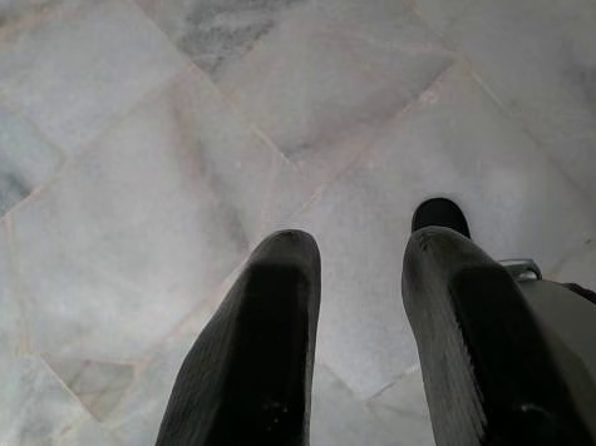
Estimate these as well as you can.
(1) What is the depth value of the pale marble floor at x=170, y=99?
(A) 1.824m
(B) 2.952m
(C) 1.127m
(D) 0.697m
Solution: (D)
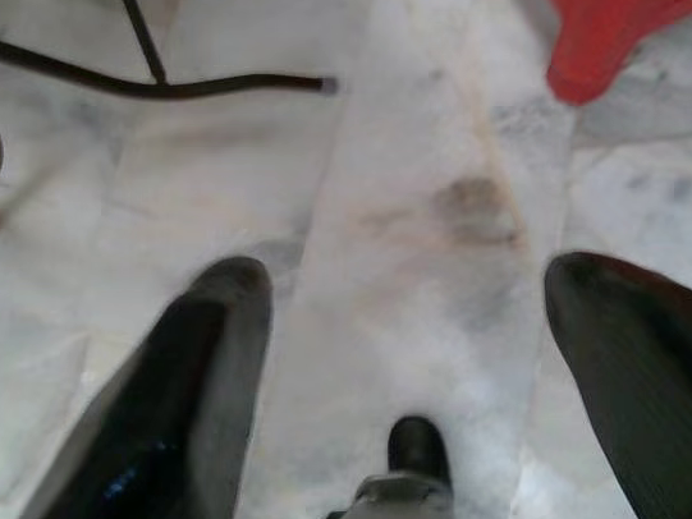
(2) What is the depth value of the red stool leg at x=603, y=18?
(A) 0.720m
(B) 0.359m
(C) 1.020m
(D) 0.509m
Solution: (D)
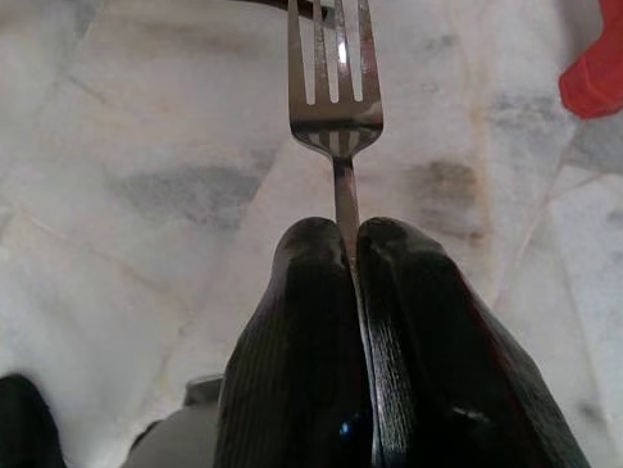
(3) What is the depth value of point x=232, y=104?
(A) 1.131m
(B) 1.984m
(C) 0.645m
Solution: (C)
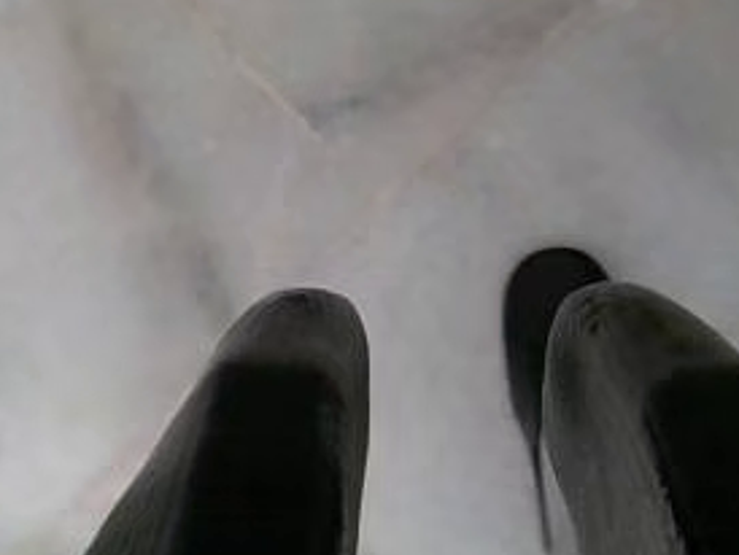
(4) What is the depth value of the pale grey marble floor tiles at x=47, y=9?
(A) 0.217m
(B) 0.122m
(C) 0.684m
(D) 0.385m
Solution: (C)
